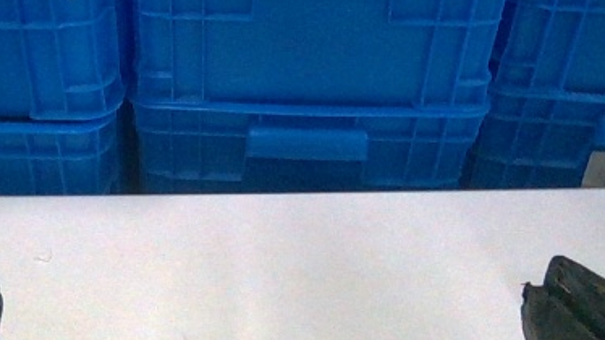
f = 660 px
How far left or right should I steer the arm to line up with the large blue crate at (321, 5)? Answer: 7.8 cm to the right
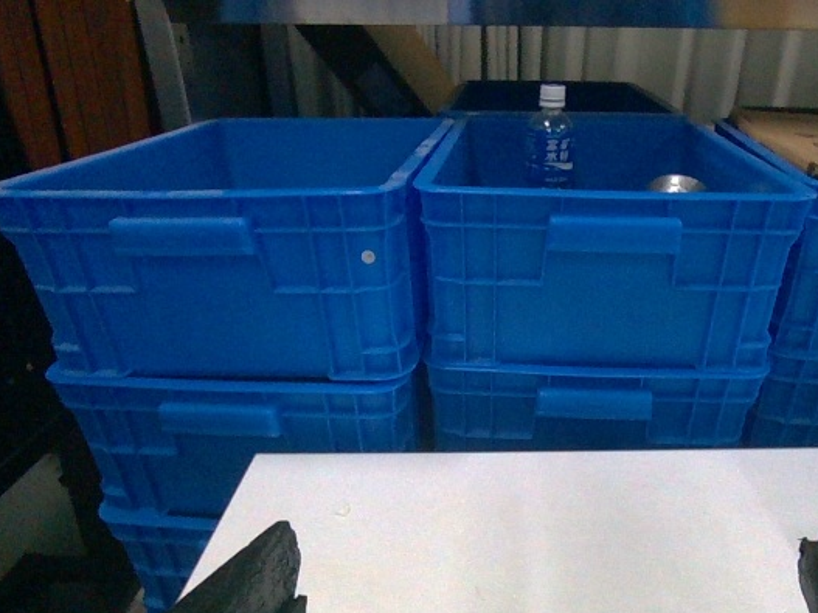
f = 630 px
How far left or right should I steer the arm to line up with the large blue crate at (233, 247)? Answer: 20.6 cm to the left
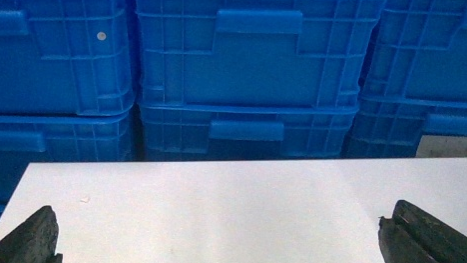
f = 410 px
How far left or right should I steer the arm to line up with the large blue crate at (254, 45)? Answer: 7.8 cm to the right
